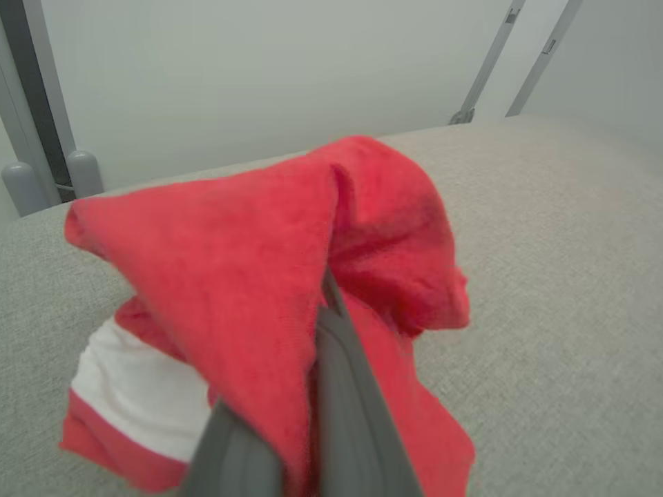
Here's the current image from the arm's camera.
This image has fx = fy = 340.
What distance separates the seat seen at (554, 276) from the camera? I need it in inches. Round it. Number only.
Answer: 10
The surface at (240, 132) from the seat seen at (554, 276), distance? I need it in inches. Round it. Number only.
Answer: 22
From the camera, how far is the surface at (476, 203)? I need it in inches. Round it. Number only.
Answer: 13
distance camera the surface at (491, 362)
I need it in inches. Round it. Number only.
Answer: 8
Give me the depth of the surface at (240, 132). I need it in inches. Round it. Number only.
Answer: 24
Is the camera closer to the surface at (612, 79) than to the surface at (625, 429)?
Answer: no
